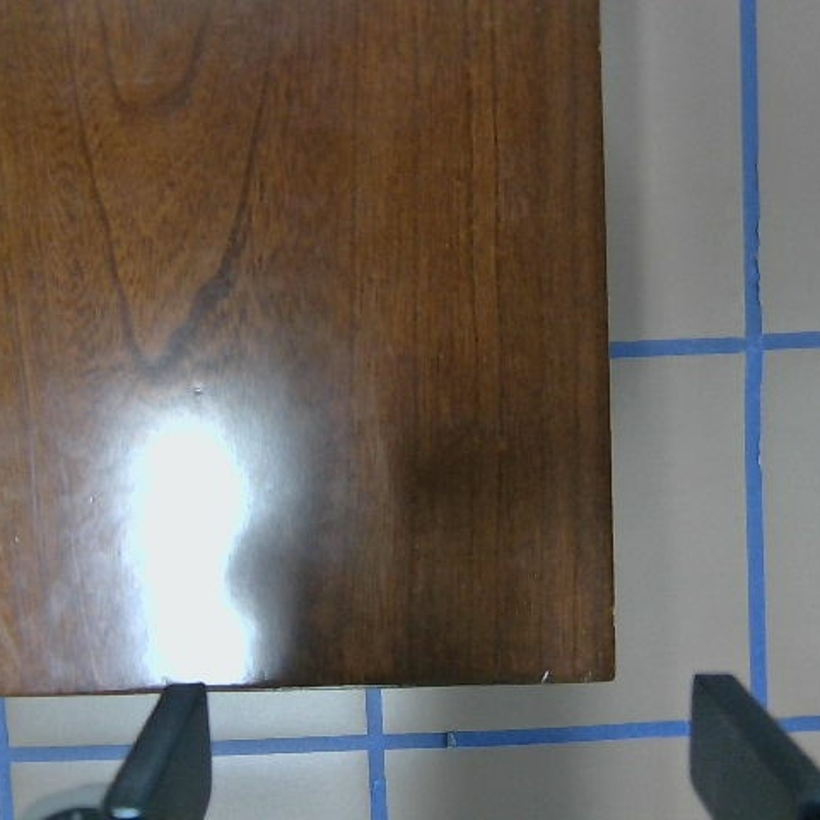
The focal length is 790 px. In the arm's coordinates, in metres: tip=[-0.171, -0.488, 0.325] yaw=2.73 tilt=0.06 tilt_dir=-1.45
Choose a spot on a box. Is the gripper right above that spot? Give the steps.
Box: pixel (241, 342)
Going straight down, the gripper lands at: (427, 553)
Error right in the picture ≈ -0.065 m
Error up in the picture ≈ 0.076 m
Picture right, in the arm's axes = (cos(yaw), sin(yaw)) = (cos(2.73), sin(2.73)) = (-0.916, 0.400)
Picture up, in the arm's axes = (-sin(yaw), cos(yaw)) = (-0.400, -0.916)
Move = error right × picture right + error up × picture up = -0.065 × (-0.916, 0.400) + 0.076 × (-0.400, -0.916) = (0.029, -0.096) m
Goal = tip + move = (-0.171, -0.488) + (0.029, -0.096) = (-0.142, -0.584) m
Length of the move = √(0.029² + (-0.096)²) = 0.100 m
Lined up (within 0.02 m)? 0.100 ≥ 0.02, so no
